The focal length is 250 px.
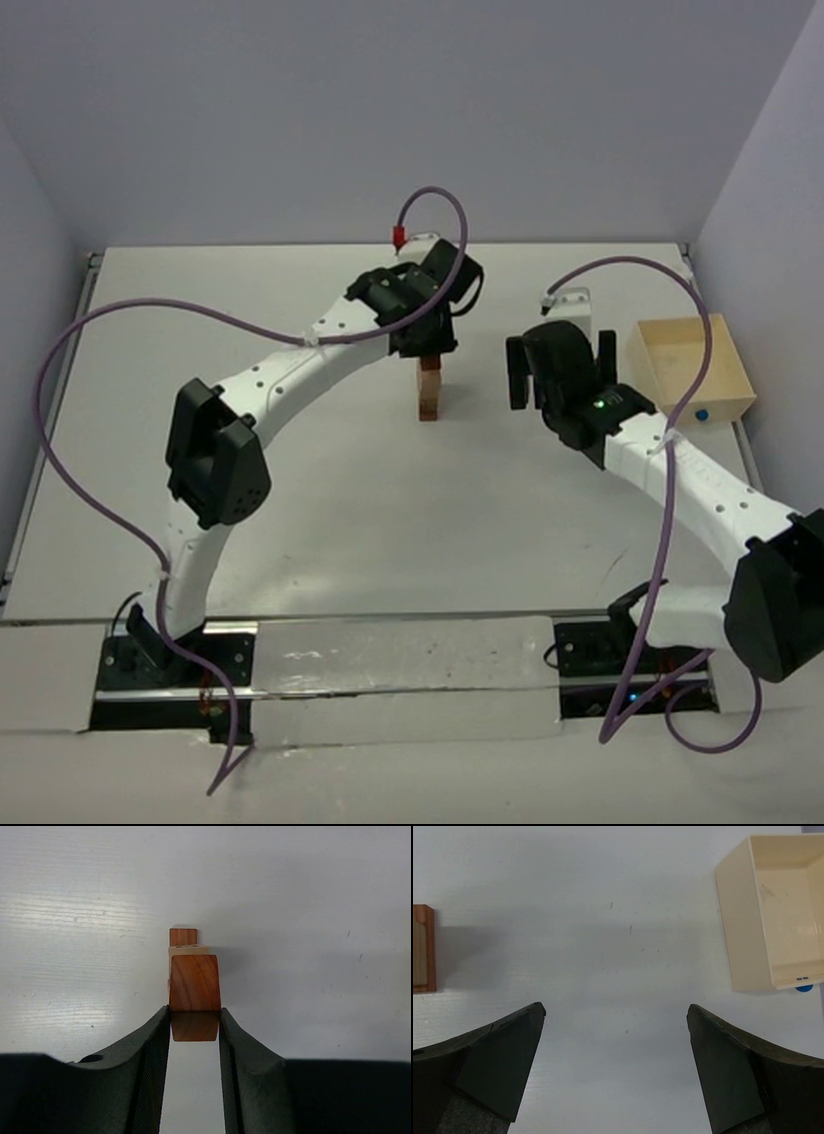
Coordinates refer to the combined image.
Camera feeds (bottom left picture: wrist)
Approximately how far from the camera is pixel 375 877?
0.999 ft

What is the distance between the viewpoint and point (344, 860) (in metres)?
0.296

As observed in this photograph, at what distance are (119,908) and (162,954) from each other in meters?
0.067

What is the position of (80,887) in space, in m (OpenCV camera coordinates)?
(-0.131, -0.100, 0.263)

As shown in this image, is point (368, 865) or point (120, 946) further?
point (368, 865)

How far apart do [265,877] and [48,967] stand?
263 mm

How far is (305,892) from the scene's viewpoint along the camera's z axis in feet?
0.973

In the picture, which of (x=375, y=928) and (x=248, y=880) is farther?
(x=375, y=928)

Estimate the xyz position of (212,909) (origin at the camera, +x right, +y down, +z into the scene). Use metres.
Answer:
(0.009, -0.082, 0.286)

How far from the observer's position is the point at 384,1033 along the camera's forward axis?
1.139 ft

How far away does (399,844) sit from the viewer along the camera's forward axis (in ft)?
0.987

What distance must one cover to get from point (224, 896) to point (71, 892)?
16.5 cm

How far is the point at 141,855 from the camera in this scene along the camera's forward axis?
0.266 meters

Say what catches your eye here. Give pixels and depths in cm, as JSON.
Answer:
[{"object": "reddish-brown wood block", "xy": [194, 983], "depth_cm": 15.3}]

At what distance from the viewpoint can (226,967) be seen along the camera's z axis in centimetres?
30.0

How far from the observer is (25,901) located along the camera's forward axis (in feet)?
0.849

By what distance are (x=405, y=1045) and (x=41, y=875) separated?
50.8cm
